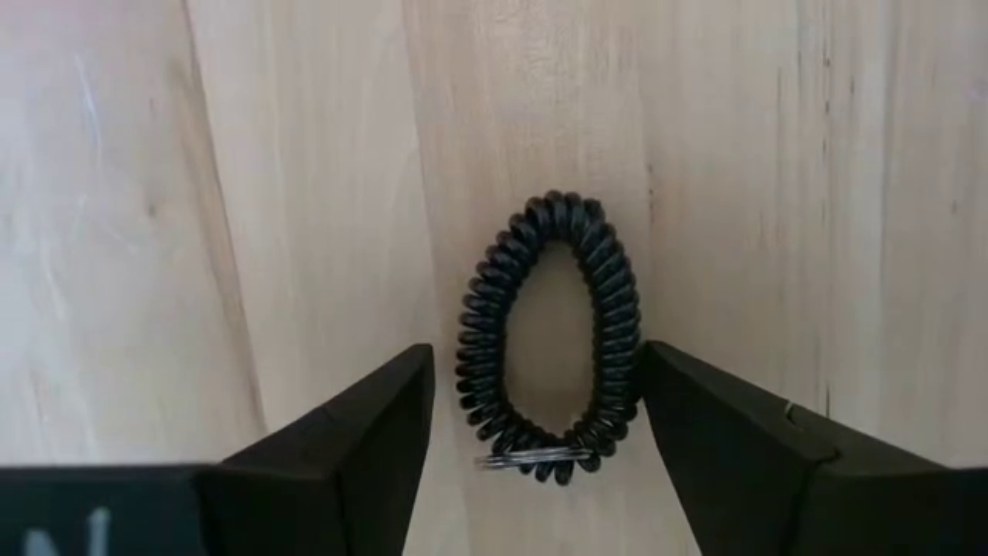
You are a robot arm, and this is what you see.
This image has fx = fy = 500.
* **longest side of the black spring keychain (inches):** 2.3
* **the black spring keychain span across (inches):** 1.4
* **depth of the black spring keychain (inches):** 3.9
